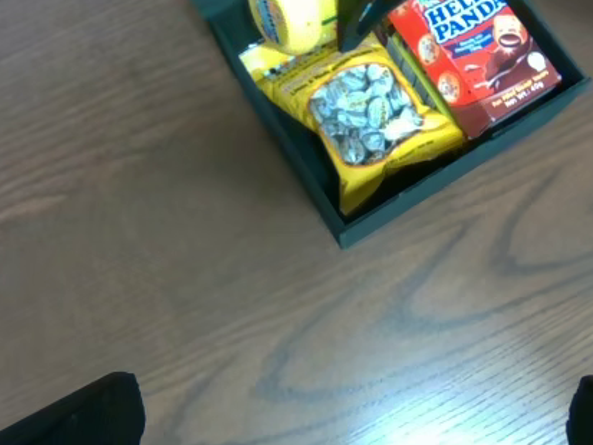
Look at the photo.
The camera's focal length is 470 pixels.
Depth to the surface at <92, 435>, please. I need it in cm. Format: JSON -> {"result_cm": 8.3}
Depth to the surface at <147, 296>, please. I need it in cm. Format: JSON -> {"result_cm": 38.4}
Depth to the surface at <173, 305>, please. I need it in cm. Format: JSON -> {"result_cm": 38.0}
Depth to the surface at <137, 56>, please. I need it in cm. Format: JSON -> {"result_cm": 42.4}
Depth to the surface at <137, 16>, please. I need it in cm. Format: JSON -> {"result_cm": 43.1}
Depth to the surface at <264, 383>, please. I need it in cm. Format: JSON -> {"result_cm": 36.0}
